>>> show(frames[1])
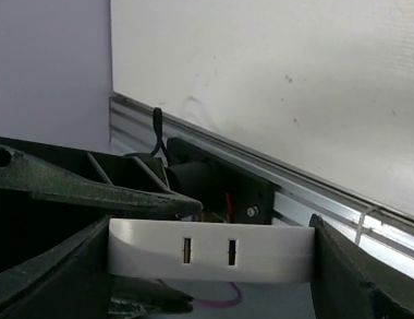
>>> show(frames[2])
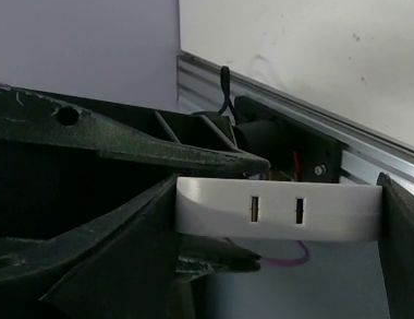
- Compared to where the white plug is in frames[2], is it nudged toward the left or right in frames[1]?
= left
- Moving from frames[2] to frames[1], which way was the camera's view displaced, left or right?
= right
